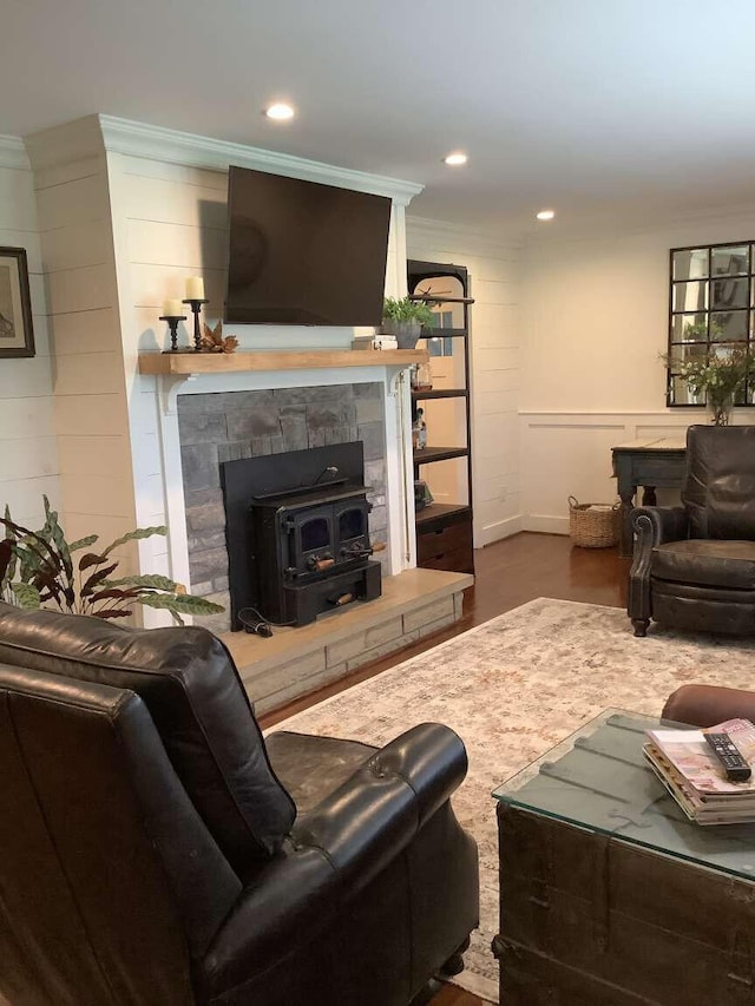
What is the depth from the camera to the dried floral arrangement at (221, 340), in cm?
361.5
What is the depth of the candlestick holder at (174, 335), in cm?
353.5
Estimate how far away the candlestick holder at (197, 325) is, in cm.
357.2
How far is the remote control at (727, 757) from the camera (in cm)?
182.8
